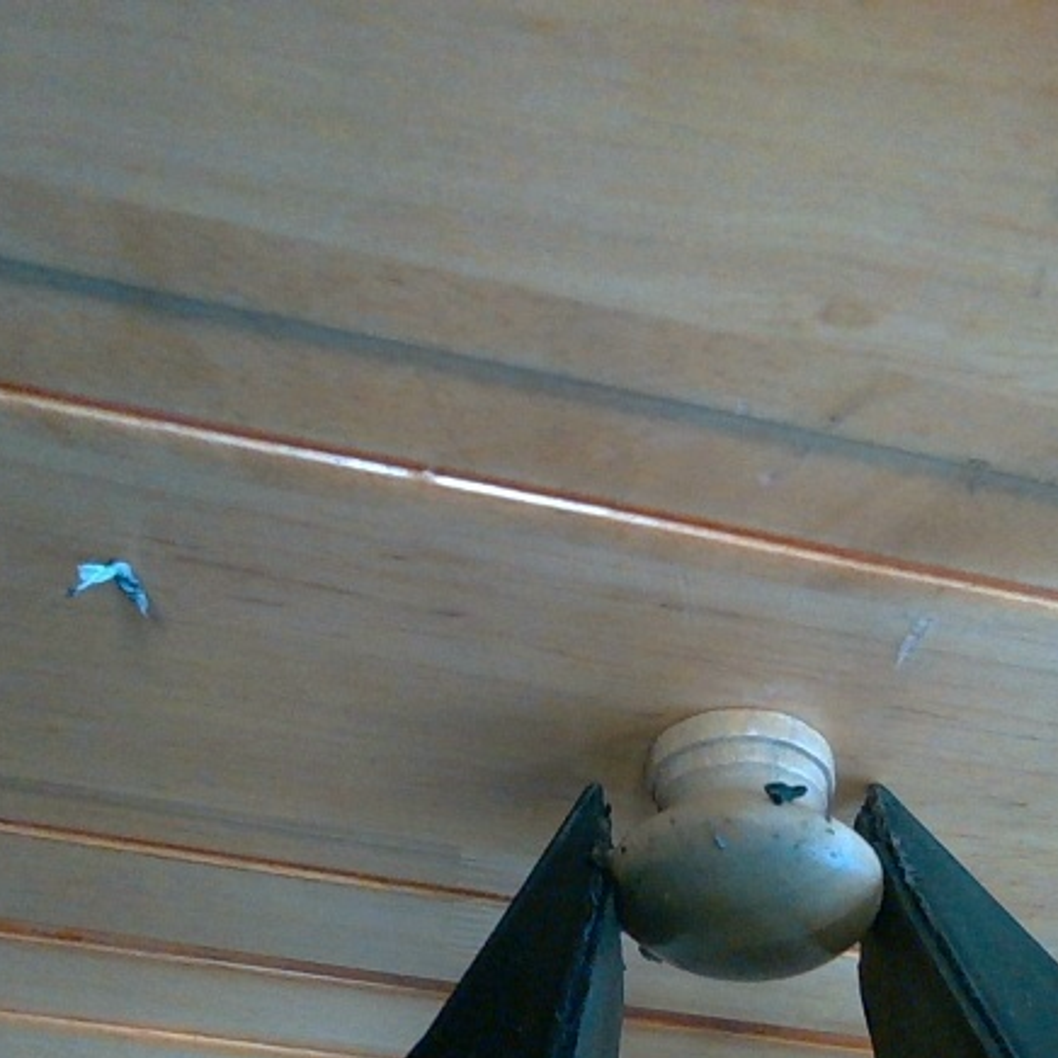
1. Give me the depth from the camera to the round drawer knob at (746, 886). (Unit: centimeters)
It's about 7.9 centimeters away.
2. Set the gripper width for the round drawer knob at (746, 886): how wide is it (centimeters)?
Around 1.9 centimeters across.
